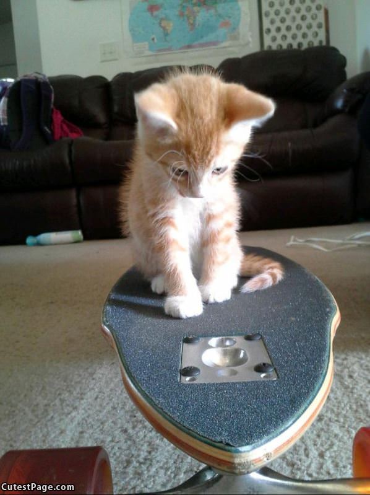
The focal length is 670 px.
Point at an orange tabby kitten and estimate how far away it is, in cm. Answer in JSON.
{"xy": [192, 191], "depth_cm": 69.7}
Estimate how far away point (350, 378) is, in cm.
72.4
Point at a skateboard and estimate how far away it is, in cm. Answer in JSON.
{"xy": [228, 366], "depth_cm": 61.7}
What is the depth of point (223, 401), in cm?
57.4
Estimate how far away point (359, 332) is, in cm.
79.4
